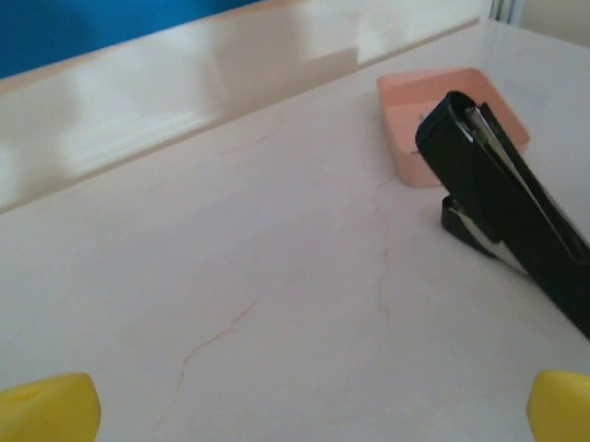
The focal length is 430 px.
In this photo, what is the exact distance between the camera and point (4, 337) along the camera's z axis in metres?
0.356

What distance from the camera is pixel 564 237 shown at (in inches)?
6.92

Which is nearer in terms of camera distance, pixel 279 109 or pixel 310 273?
pixel 310 273

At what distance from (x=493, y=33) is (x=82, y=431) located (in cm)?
80.0

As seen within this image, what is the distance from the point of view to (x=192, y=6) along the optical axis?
491 mm

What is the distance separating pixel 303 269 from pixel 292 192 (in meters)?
0.106

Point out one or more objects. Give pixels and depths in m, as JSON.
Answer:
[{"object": "pale marbled table", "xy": [228, 246], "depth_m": 0.407}]

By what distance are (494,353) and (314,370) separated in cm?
13.0

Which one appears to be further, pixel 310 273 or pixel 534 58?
pixel 534 58

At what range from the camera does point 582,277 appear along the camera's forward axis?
0.177 metres

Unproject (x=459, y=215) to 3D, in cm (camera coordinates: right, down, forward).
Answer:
(14.3, -0.5, 37.0)

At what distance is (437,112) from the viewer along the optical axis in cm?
18.7

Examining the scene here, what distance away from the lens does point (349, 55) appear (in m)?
0.647

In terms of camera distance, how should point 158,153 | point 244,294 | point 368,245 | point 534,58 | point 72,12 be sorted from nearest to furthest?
point 244,294, point 368,245, point 72,12, point 158,153, point 534,58

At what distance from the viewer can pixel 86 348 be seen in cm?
34.0

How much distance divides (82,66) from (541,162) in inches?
19.58

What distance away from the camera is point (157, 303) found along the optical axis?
36.6cm

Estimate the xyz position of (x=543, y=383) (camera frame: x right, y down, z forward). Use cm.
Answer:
(5.1, 3.4, 8.6)
